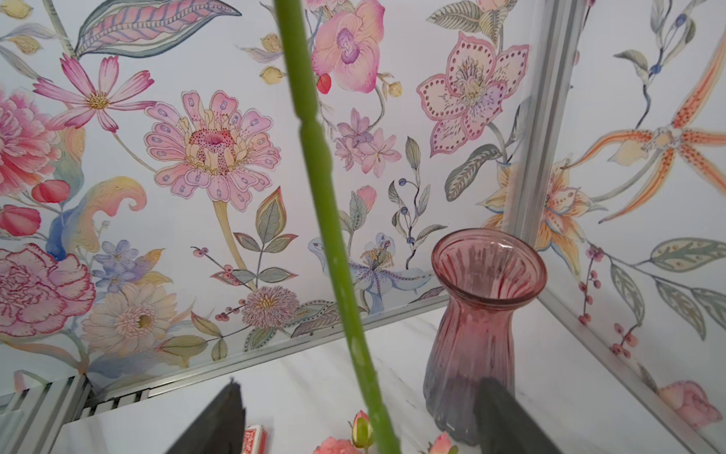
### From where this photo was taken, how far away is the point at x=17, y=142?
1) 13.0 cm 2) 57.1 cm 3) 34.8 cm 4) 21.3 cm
3)

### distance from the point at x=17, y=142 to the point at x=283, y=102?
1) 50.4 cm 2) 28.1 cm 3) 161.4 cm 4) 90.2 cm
2)

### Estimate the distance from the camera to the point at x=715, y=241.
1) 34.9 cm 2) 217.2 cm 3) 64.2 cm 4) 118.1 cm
1)

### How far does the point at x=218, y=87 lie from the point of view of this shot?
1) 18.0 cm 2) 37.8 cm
2)

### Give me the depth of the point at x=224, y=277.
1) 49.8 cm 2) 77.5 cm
1)

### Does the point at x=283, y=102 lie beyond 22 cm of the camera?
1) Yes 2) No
1)

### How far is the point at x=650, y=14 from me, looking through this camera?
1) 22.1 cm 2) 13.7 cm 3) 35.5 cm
3)

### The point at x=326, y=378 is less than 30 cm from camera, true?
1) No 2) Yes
1)

